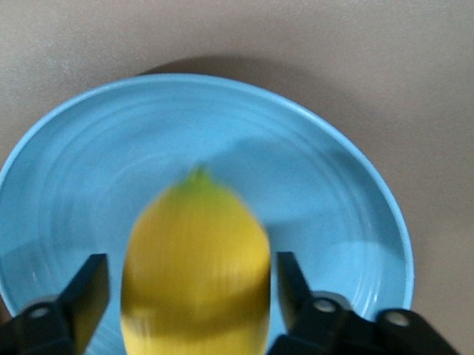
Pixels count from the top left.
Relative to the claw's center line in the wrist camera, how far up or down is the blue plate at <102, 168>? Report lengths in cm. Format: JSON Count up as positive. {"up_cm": 3.8}
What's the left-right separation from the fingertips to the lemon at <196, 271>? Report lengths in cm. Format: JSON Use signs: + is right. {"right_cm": 0.3}
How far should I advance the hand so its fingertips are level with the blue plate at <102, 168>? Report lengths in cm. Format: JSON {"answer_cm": 2.9}
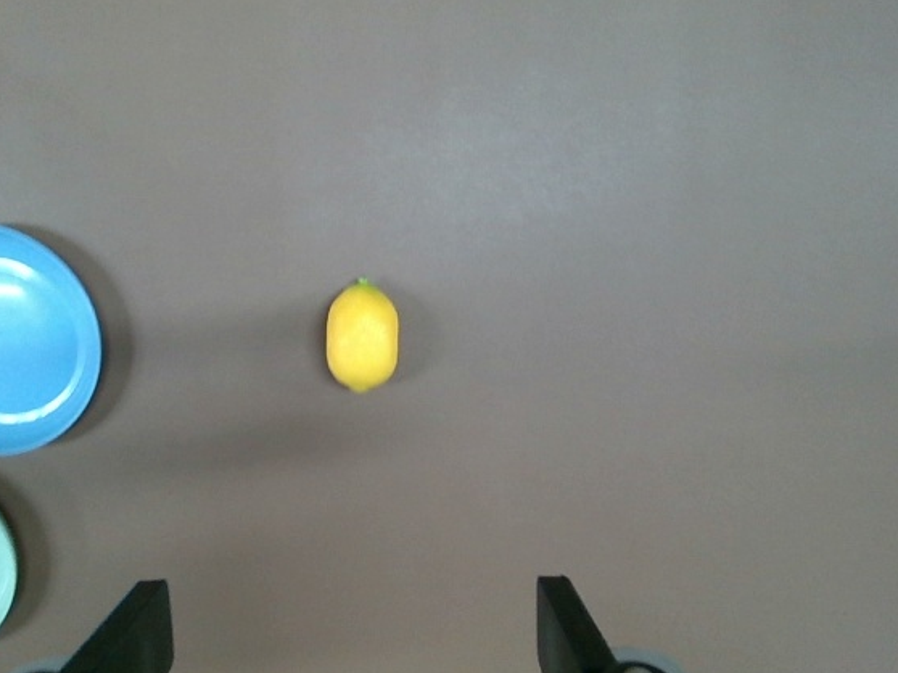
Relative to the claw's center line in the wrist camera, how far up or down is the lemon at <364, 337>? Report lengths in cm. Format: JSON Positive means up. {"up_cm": 3.9}
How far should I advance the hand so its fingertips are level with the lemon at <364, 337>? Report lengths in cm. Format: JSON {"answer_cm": 33.7}
